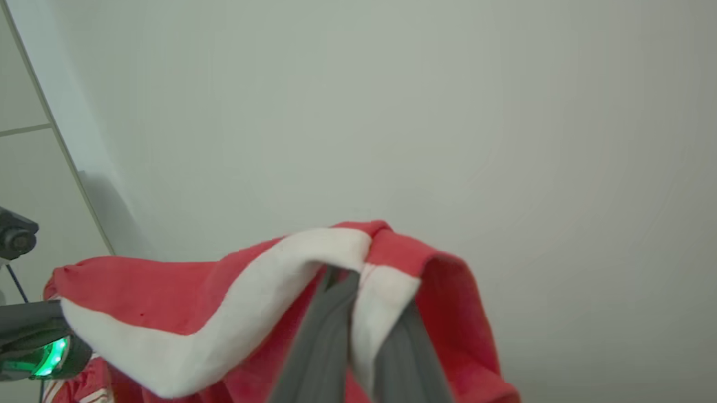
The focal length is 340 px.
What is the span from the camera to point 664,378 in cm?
50.2

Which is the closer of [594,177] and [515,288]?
[594,177]

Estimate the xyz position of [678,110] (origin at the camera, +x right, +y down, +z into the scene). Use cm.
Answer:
(38.3, -10.9, 37.4)

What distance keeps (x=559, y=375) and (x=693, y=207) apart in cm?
37.8

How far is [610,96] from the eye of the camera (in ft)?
1.338

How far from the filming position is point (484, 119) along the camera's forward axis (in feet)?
1.648

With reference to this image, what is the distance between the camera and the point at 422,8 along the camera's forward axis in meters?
0.486

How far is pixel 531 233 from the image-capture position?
1.738 ft

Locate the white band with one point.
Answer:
[374, 304]

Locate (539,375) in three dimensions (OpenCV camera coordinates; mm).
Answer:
(342, 329, 628)

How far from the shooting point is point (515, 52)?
1.468 feet

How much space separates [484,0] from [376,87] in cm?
19.9

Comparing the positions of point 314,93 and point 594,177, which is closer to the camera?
point 594,177

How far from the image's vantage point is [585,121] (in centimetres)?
43.3

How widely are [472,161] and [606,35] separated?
238 mm

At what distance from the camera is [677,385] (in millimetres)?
495

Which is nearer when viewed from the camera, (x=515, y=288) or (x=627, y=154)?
(x=627, y=154)

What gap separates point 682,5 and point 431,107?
0.321 meters
